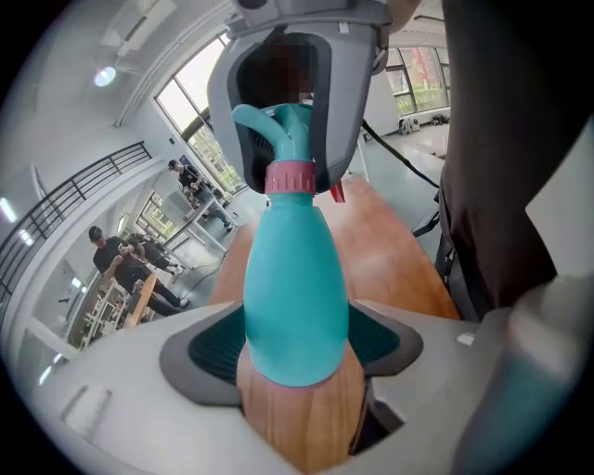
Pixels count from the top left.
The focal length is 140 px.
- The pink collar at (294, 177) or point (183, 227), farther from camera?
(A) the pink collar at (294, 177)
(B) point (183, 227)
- (B)
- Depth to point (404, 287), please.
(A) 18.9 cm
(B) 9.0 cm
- (A)
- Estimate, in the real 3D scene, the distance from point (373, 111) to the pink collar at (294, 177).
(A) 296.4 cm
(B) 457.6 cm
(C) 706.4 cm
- (B)
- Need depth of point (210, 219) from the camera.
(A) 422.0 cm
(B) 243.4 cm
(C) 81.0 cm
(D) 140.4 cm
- (A)
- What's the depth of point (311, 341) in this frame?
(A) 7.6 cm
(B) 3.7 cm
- (A)
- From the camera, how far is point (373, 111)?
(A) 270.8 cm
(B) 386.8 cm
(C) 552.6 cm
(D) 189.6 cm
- (A)
